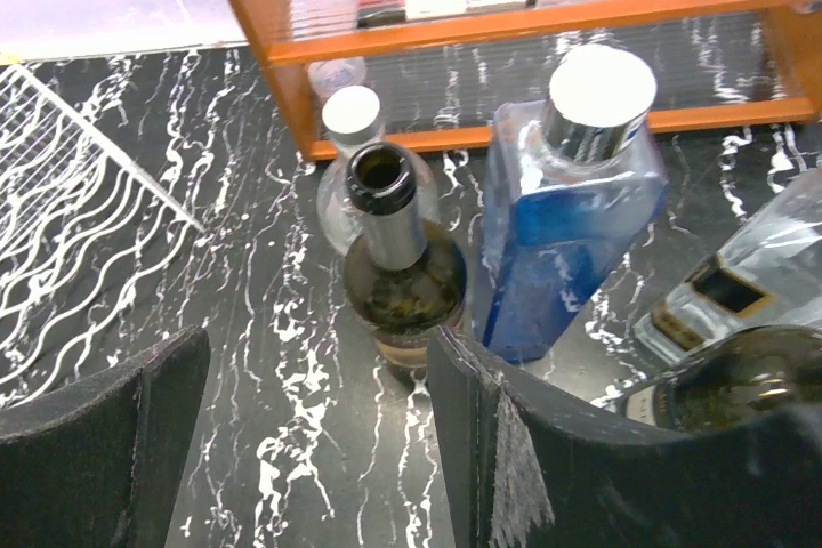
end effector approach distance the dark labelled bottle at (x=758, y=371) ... 2.7 centimeters
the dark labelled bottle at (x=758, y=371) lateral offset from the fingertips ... 19.8 centimeters right
